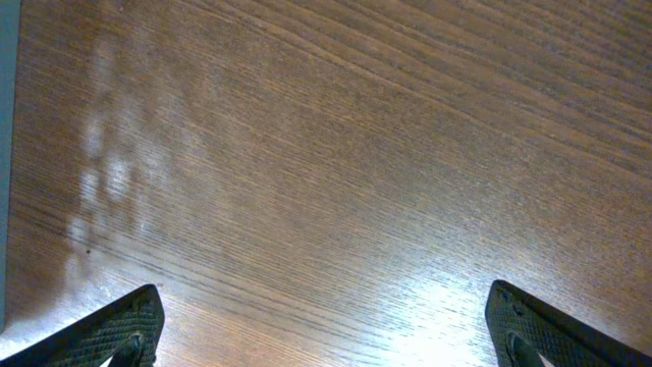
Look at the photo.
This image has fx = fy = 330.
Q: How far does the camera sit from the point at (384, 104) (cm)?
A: 16.1 cm
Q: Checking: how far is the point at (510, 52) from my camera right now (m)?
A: 0.146 m
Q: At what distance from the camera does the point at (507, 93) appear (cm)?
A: 15.2 cm
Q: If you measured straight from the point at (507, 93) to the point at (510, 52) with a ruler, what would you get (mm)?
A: 18 mm
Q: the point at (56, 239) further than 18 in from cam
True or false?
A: false
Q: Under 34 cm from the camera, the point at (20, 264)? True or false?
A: true
